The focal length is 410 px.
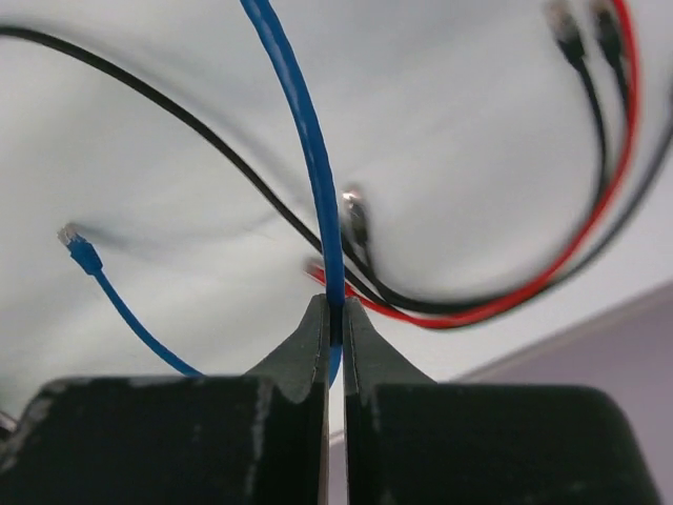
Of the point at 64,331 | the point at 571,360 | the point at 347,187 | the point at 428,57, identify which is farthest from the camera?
the point at 571,360

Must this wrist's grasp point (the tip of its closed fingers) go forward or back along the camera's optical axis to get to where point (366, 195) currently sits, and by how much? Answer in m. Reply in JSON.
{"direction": "forward", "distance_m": 0.159}

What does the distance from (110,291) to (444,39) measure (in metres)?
0.307

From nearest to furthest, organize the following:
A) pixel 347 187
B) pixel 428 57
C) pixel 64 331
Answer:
pixel 428 57 < pixel 347 187 < pixel 64 331

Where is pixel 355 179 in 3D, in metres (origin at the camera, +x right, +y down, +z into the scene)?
(0.011, -0.055, 0.301)

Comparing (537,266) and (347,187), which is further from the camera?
(537,266)

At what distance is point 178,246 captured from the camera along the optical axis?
0.314 meters

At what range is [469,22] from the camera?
0.258 m

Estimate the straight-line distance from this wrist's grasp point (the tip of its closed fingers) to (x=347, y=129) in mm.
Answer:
168

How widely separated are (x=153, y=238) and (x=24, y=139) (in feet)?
0.325

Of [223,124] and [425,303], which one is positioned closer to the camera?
[223,124]

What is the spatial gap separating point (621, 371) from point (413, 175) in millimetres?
321

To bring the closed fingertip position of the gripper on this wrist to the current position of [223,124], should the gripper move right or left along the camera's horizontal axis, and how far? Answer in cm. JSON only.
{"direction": "left", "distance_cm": 7.6}

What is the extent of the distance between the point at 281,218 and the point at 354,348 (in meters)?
0.228

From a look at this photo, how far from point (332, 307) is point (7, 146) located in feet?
0.875

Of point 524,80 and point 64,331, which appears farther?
point 64,331

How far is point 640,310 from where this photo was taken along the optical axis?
44.3cm

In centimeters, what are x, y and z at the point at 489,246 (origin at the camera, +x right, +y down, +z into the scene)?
(12.6, -0.7, 34.9)

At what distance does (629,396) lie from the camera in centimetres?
40.5

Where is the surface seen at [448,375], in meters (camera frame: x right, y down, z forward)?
(0.113, 0.127, 0.434)

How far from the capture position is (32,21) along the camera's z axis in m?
0.230

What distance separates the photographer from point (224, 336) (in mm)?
364

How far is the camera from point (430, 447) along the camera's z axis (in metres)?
0.031

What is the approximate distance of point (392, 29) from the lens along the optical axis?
0.255 m

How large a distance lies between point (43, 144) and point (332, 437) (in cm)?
27.5

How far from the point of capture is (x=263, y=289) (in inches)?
13.47

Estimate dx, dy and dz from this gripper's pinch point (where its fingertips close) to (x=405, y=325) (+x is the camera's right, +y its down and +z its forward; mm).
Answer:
(61, 49, 234)
